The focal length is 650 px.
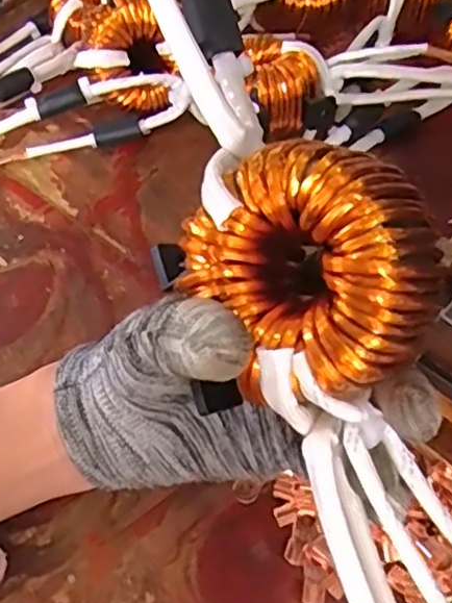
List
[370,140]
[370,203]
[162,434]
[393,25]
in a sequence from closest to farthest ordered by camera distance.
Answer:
[370,203] < [162,434] < [370,140] < [393,25]

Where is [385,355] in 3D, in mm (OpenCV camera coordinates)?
(43, 14, 179)

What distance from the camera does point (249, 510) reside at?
0.305m

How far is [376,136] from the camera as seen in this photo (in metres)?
0.431

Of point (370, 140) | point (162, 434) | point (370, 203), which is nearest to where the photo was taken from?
point (370, 203)

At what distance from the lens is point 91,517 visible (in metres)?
0.301

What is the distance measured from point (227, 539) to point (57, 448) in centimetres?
9.1

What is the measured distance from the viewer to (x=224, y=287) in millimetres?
200

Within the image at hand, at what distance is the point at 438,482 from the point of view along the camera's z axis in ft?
1.000

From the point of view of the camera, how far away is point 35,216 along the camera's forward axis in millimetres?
397

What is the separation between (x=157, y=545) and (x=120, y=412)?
92 millimetres

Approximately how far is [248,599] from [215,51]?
0.224 meters

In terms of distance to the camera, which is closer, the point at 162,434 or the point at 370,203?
the point at 370,203

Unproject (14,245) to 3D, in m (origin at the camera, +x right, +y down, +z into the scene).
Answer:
(-0.128, -0.034, 0.385)

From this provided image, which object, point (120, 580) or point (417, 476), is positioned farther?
point (120, 580)

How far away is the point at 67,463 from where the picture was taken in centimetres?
26.5

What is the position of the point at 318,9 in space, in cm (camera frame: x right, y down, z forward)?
(6.7, -21.2, 46.1)

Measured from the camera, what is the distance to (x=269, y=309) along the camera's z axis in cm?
19.8

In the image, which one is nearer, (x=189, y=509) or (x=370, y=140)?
(x=189, y=509)

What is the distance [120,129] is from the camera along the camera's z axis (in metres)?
0.419

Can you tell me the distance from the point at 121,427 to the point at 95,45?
0.264 m

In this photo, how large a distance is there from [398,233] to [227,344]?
0.054 m

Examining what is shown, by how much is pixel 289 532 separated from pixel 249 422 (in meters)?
0.077
